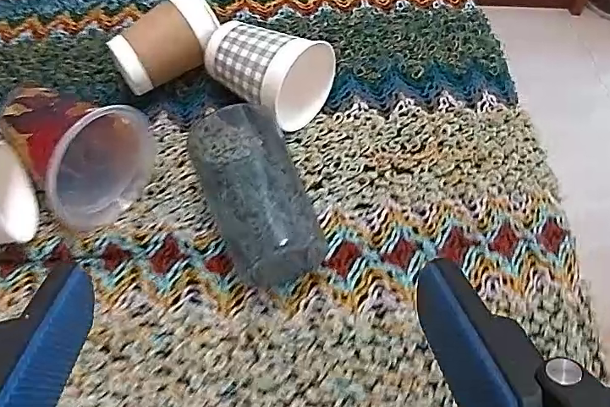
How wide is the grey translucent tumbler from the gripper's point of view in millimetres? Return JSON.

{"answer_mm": 59}

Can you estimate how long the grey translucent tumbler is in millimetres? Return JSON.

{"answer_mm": 124}

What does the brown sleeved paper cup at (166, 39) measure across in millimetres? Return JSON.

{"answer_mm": 58}

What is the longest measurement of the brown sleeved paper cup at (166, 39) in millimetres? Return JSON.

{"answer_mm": 88}

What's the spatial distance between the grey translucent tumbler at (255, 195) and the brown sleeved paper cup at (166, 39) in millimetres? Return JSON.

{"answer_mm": 163}

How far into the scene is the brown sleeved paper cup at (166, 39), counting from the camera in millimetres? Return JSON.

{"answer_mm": 406}

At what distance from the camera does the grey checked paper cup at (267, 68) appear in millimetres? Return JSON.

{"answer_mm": 368}

